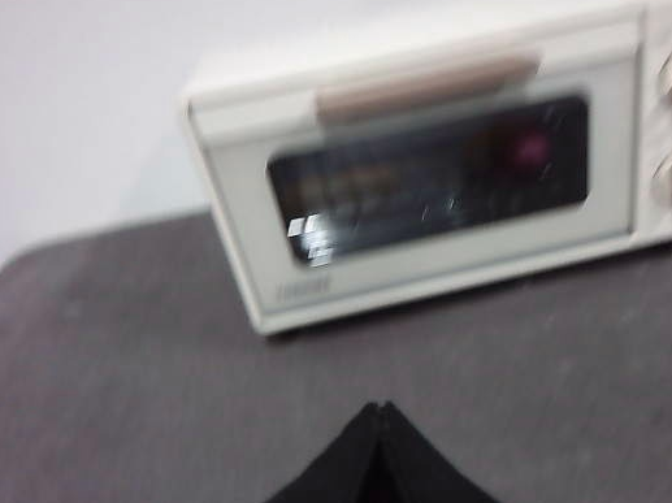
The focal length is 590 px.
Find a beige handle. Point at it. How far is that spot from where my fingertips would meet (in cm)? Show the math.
Where the fingertips would meet: at (383, 445), depth: about 12.3 cm
Beige handle: at (367, 98), depth: about 35.0 cm
Ahead = object depth - fingertip depth = 35.0 - 12.3 = 22.7 cm
Right of the fingertips: about -0.8 cm
Down from the fingertips: about -15.2 cm
Distance = sqrt(ahead^2 + right^2 + down^2) = sqrt(22.7^2 + (-0.8)^2 + (-15.2)^2) = 27.3 cm
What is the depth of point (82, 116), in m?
0.725
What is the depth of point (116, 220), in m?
0.799
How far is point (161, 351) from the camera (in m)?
0.508
